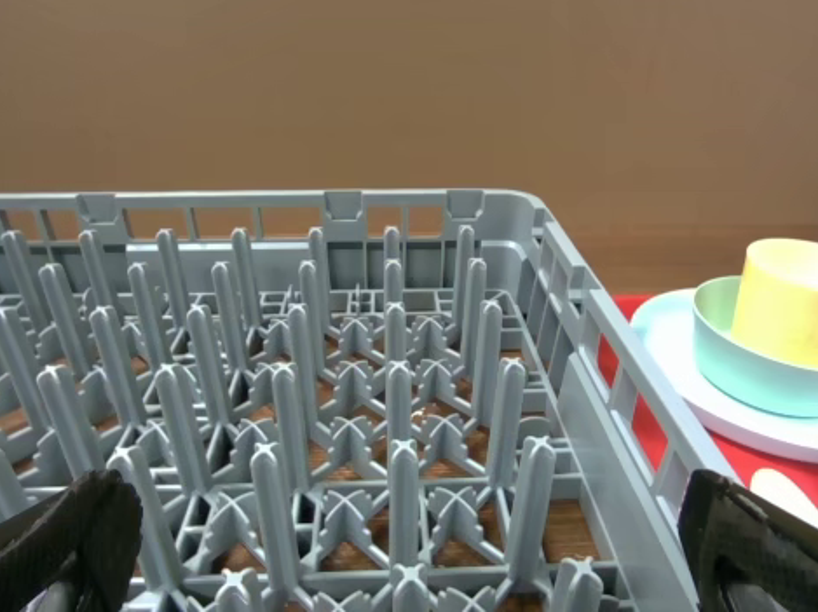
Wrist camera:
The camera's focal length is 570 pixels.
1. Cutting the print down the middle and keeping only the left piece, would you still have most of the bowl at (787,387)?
no
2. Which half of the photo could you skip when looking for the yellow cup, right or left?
left
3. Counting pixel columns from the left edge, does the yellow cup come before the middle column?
no
